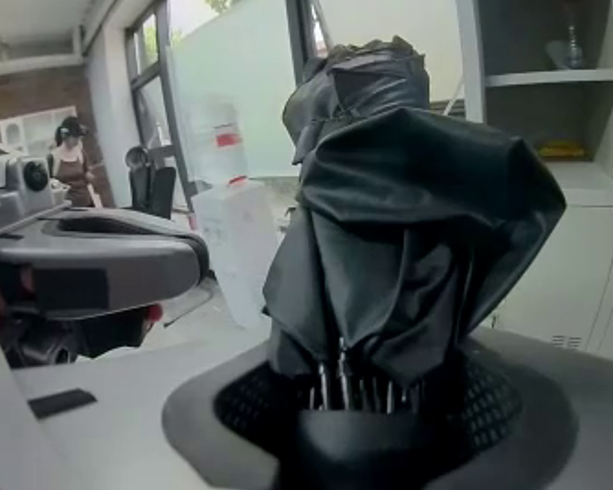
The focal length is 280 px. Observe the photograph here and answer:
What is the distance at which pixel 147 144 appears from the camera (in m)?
3.011

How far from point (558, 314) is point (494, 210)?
0.615 metres

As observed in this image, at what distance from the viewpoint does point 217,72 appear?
1.838 metres

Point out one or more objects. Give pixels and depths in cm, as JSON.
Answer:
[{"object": "black folded umbrella", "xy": [402, 219], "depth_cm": 6.6}]

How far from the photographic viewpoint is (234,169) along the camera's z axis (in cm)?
131.8

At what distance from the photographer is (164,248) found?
0.123 m

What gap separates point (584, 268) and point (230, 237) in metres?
1.301

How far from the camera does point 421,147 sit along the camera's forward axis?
62 mm

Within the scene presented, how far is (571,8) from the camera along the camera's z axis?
0.972 feet

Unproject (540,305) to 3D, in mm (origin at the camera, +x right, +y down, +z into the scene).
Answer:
(462, 153, 450)

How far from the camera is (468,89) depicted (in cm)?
36.0

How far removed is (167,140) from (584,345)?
10.633ft

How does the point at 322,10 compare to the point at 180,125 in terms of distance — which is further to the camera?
the point at 180,125

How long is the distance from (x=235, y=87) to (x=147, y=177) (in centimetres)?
97.4

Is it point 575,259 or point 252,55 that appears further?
point 252,55

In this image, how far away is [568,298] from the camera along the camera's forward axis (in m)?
0.406

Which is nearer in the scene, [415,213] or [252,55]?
[415,213]

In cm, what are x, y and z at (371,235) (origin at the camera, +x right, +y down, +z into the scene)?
(1.7, -0.2, 7.1)
